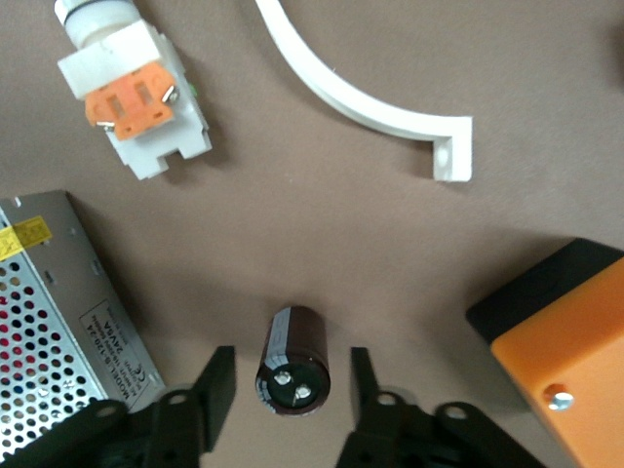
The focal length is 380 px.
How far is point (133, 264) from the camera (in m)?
0.181
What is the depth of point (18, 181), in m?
0.173
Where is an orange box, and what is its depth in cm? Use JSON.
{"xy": [561, 342], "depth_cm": 14.0}
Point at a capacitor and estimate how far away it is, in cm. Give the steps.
Position in the image: (292, 361)
Endpoints: (260, 360), (328, 360)
Apparent span = 328 - 260 = 68 px
Actual span ≈ 2.7 cm
Distance from the camera = focal length × actual span / apparent span = 380 × 2.7 / 68 = 15.1 cm
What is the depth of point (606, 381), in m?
0.133
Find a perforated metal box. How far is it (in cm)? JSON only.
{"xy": [58, 331], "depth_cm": 14.9}
